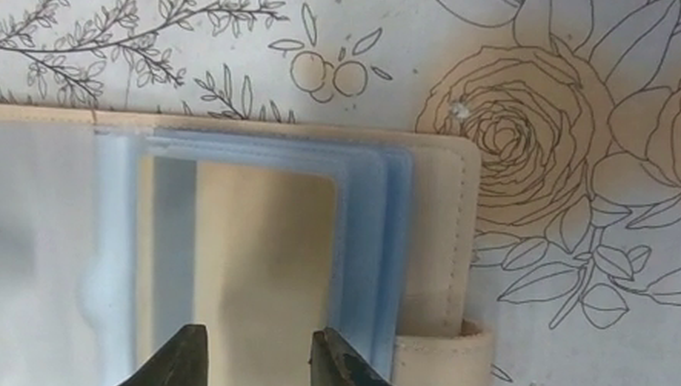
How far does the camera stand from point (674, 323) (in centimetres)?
14.5

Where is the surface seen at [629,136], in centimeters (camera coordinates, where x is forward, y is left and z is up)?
(14.3, -5.8, 1.1)

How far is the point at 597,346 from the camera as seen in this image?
14.9cm

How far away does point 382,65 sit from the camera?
15.7cm

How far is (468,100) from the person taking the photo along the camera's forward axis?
152 millimetres

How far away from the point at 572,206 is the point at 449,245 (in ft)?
0.087

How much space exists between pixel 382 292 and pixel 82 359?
10.1cm

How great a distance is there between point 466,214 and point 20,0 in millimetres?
136

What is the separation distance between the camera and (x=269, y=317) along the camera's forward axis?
162 millimetres

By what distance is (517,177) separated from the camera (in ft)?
0.494

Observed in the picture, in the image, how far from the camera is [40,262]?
0.190m

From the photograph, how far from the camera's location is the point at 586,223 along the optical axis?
0.484 feet

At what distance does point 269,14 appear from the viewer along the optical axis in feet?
0.535

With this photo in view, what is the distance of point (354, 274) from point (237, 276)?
3.1 centimetres

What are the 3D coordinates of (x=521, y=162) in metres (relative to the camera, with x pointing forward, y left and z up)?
(0.150, -0.038, 0.006)

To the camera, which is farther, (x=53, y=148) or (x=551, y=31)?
(x=53, y=148)

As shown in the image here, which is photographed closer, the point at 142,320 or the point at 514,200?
the point at 514,200

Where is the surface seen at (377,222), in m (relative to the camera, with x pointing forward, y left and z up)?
(0.150, -0.008, -0.007)

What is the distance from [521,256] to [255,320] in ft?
0.211

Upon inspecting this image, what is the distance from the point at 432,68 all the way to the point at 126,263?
97mm
